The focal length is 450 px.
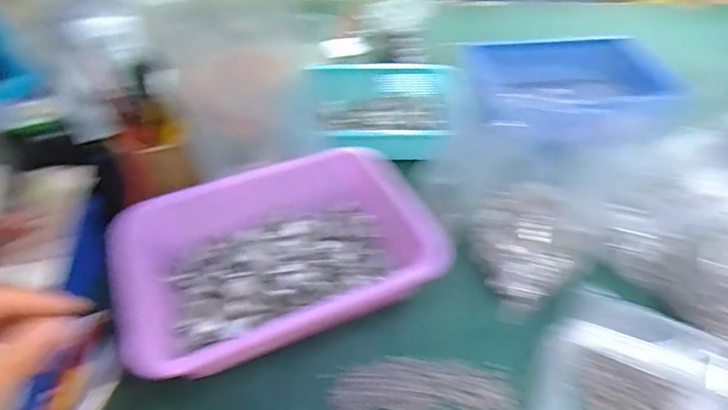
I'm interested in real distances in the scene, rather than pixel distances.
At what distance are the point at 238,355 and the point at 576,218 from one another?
16.15 inches

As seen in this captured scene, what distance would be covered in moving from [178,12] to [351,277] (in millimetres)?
489

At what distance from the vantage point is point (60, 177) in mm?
519

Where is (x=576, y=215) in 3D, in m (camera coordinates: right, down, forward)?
(0.255, 0.012, 0.546)

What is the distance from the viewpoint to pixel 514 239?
523 mm

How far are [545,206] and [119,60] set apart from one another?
0.57 m

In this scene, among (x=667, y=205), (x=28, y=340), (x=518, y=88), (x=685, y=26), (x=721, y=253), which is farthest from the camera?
(x=685, y=26)

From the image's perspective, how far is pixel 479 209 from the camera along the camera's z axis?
557 millimetres

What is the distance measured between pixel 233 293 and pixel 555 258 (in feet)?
1.18

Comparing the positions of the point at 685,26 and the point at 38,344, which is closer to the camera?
the point at 38,344

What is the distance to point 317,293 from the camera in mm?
482

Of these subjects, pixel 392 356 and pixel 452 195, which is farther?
pixel 452 195

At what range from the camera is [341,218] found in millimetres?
564

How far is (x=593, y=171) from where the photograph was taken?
54.8 centimetres

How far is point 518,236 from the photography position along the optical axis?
52.3 centimetres

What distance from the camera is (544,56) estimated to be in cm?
77.9

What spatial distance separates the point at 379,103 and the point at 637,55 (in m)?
0.44

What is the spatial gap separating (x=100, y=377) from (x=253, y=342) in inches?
6.78

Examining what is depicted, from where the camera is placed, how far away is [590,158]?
1.800 feet

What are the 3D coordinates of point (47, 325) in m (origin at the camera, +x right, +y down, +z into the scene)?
(-0.182, 0.069, 0.260)

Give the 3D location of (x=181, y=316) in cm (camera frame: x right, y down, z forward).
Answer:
(-19.1, 11.6, 47.4)

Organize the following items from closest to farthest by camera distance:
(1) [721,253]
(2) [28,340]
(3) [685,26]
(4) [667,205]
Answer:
1. (2) [28,340]
2. (1) [721,253]
3. (4) [667,205]
4. (3) [685,26]

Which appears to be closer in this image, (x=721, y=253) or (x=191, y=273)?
(x=721, y=253)
